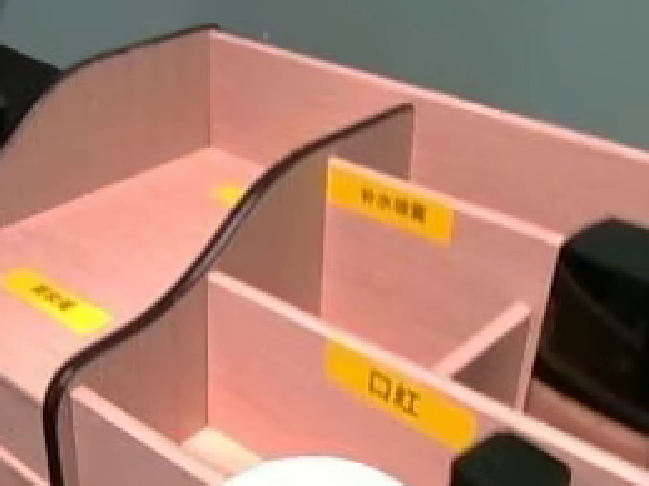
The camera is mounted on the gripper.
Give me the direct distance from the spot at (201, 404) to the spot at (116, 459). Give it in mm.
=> 59 mm
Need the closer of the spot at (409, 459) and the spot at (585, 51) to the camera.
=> the spot at (409, 459)
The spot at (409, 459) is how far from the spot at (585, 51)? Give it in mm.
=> 286 mm
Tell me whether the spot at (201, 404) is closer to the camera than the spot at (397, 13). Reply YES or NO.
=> YES
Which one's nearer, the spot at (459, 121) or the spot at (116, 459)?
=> the spot at (116, 459)
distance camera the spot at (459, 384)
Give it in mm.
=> 280 mm
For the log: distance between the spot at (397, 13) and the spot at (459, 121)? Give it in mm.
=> 217 mm
